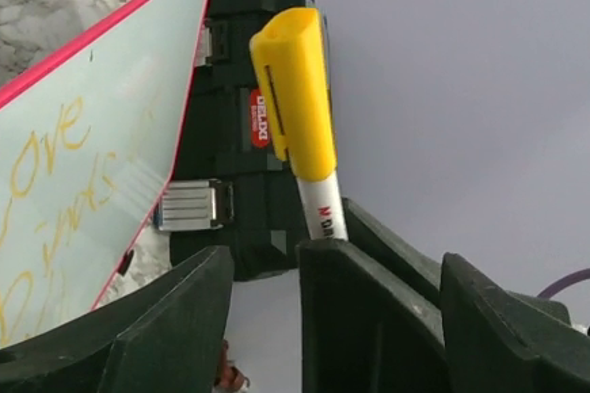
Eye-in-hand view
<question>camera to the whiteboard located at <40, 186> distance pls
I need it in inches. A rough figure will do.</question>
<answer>12</answer>
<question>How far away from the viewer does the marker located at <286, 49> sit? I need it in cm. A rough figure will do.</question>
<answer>11</answer>
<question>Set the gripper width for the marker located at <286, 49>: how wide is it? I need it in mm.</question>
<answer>14</answer>
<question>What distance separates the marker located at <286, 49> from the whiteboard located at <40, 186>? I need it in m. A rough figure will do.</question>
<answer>0.25</answer>
